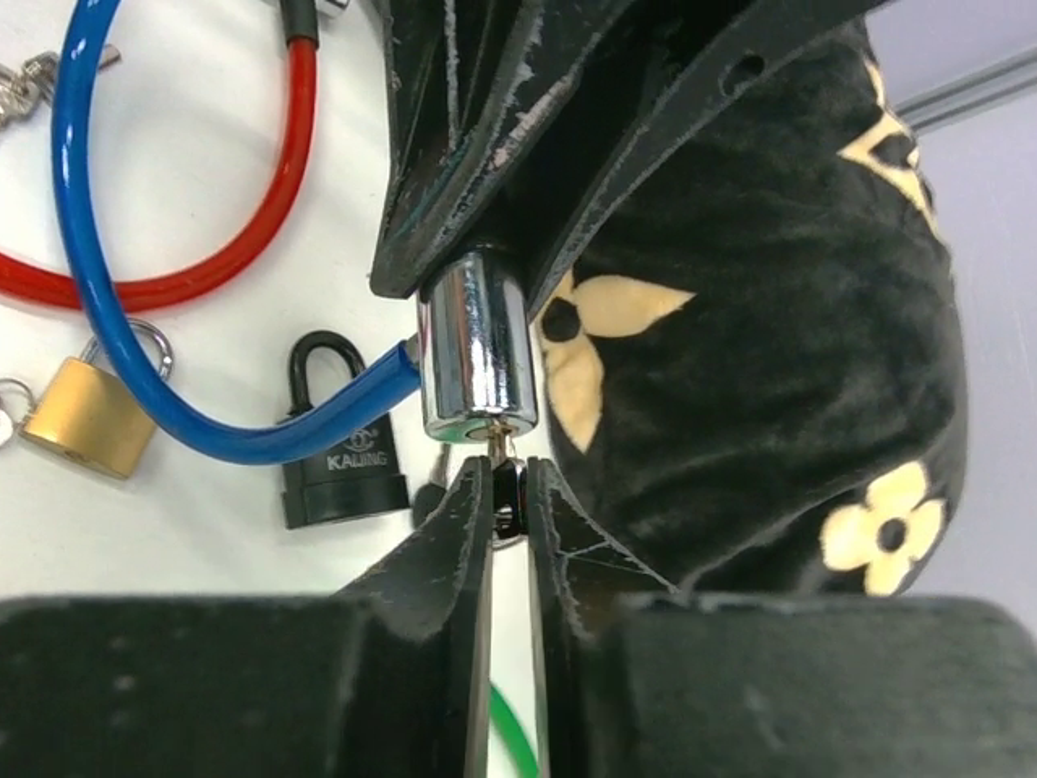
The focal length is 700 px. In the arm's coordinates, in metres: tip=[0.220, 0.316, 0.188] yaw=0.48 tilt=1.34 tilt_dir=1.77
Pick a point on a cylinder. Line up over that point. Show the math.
Cylinder: pixel (473, 312)
Going straight down, the gripper lands at: (148, 534)
Error right in the image ≈ -0.017 m, ignoring height (the point only appears right of the landing spot because of the viewpoint)
Error up in the image ≈ 0.029 m
Image right, in the arm's axes = (cos(yaw), sin(yaw)) = (cos(0.48), sin(0.48)) = (0.887, 0.462)
Image up, in the arm's axes = (-sin(yaw), cos(yaw)) = (-0.462, 0.887)
Move = error right × image right + error up × image up = -0.017 × (0.887, 0.462) + 0.029 × (-0.462, 0.887) = (-0.028, 0.018) m
Goal = tip + move = (0.220, 0.316) + (-0.028, 0.018) = (0.192, 0.334) m
Length of the move = √((-0.028)² + 0.018²) = 0.033 m
Lined up before moving (within 0.02 m)? 0.033 ≥ 0.02, so no
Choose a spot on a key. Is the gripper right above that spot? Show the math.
Key: pixel (5, 93)
Going straight down, the gripper lands at: (148, 534)
Error right in the image ≈ -0.077 m
Error up in the image ≈ 0.151 m
Image right, in the arm's axes = (cos(yaw), sin(yaw)) = (cos(0.48), sin(0.48)) = (0.887, 0.462)
Image up, in the arm's axes = (-sin(yaw), cos(yaw)) = (-0.462, 0.887)
Move = error right × image right + error up × image up = -0.077 × (0.887, 0.462) + 0.151 × (-0.462, 0.887) = (-0.138, 0.098) m
Goal = tip + move = (0.220, 0.316) + (-0.138, 0.098) = (0.082, 0.414) m
Length of the move = √((-0.138)² + 0.098²) = 0.169 m
Lined up (within 0.02 m)? 0.169 ≥ 0.02, so no
